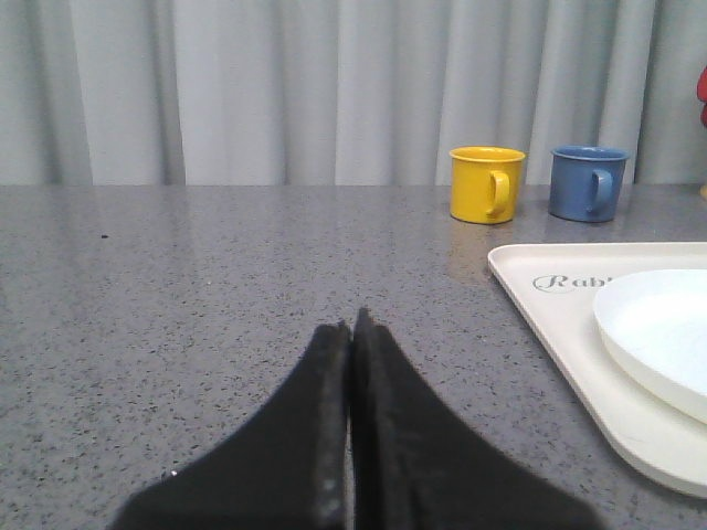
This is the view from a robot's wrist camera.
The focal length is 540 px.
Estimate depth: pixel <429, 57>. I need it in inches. Around 27.3in
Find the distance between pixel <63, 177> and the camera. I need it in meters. Around 0.733m
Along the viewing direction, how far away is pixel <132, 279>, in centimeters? Around 42.0cm
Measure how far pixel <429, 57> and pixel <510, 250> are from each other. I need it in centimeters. Around 34.2cm
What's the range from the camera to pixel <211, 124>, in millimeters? Around 697mm
